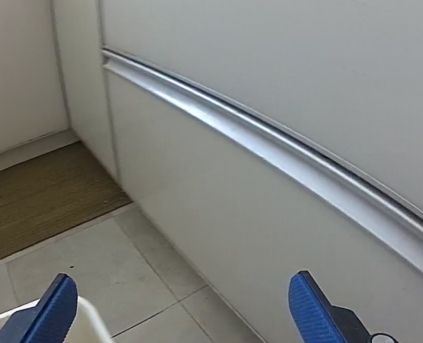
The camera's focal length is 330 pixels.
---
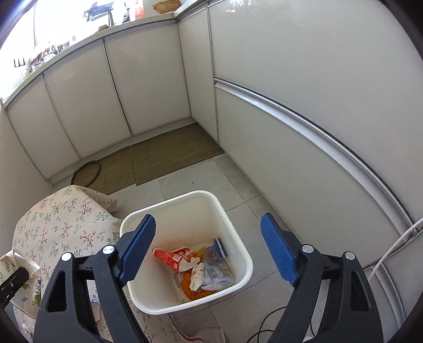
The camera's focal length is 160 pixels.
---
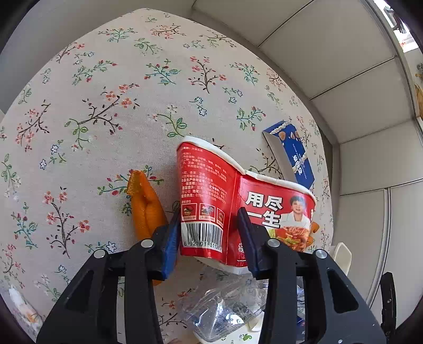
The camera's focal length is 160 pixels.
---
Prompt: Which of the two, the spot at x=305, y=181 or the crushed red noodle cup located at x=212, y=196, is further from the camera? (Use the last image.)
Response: the spot at x=305, y=181

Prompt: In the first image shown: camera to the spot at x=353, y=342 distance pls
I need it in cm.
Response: 7.3 cm

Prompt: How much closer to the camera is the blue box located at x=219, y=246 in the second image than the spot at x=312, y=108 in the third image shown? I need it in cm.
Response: 37.6 cm

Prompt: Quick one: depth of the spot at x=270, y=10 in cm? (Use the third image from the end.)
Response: 24.9 cm

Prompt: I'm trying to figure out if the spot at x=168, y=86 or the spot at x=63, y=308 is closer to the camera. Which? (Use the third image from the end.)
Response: the spot at x=63, y=308

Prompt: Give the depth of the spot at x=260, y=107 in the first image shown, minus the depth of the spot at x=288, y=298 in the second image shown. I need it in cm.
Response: -5.8 cm

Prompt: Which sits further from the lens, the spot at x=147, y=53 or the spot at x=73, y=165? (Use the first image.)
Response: the spot at x=73, y=165

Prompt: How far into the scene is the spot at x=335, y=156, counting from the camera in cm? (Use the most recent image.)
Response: 88.9 cm

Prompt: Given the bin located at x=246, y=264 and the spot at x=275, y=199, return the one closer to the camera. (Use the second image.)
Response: the bin located at x=246, y=264

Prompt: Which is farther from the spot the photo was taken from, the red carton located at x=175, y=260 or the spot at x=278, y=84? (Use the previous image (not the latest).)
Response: the red carton located at x=175, y=260

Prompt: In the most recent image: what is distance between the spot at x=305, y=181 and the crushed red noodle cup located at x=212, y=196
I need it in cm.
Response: 16.9 cm

